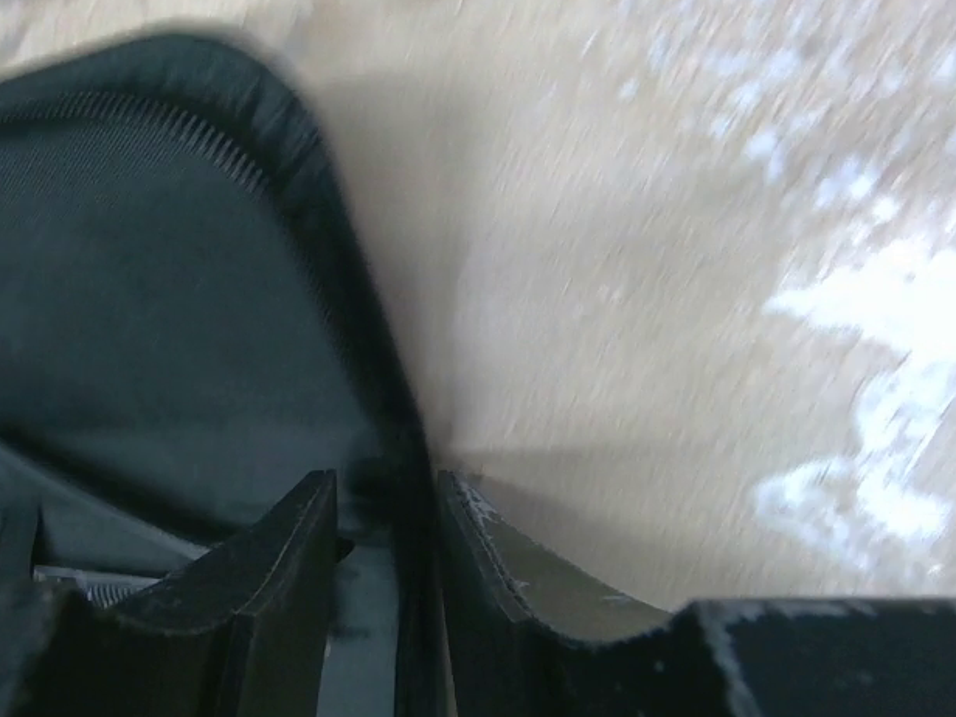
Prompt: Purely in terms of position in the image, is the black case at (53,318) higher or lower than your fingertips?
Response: Higher

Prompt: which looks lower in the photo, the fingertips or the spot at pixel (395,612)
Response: The spot at pixel (395,612)

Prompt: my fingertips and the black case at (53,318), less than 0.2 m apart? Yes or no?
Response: Yes

